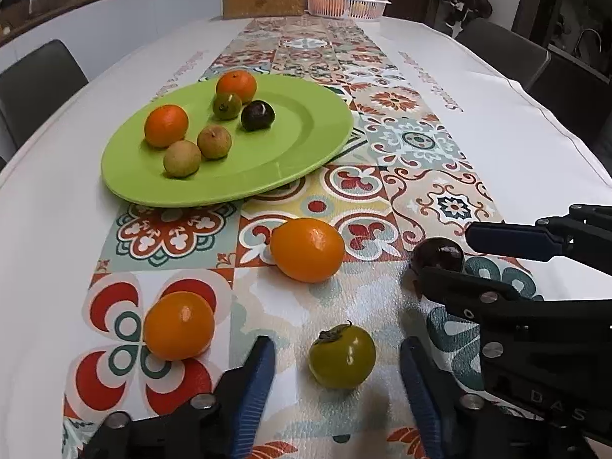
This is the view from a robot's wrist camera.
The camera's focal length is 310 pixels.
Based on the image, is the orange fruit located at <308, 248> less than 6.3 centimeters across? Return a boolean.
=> true
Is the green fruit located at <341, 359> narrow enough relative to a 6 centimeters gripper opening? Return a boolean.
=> true
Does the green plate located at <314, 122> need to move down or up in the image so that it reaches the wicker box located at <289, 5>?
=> up
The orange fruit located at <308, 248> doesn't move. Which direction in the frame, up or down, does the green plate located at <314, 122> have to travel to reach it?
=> down
